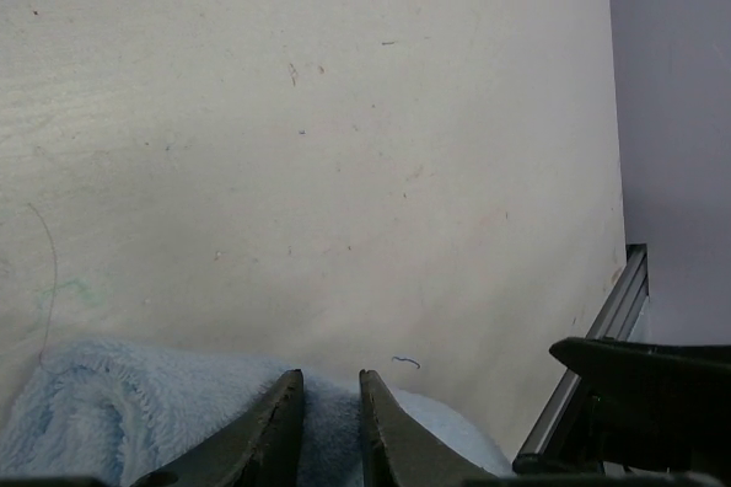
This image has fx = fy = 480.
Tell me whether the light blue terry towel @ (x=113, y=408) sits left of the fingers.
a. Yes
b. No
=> a
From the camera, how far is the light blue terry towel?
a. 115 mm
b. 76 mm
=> a
